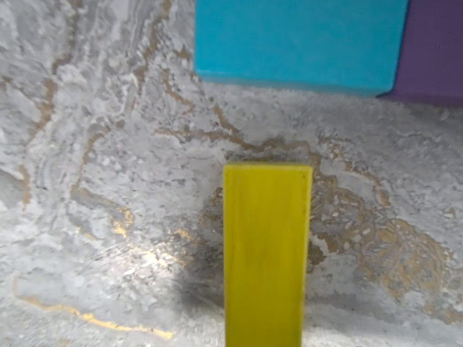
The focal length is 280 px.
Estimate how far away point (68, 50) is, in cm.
9.7
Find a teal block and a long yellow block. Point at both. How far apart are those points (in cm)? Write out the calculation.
Teal block: pixel (299, 29), depth ≈ 8.2 cm
Long yellow block: pixel (265, 283), depth ≈ 9.3 cm
Offset in the image plane ≈ 7.3 cm
Depth offset = 9.3 − 8.2 = 1.1 cm
Straight-line distance = √(offset in the image plane² + depth offset²) = √(7.3² + 1.1²) = 7.4 cm
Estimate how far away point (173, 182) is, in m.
0.107
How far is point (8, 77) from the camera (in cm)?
9.9
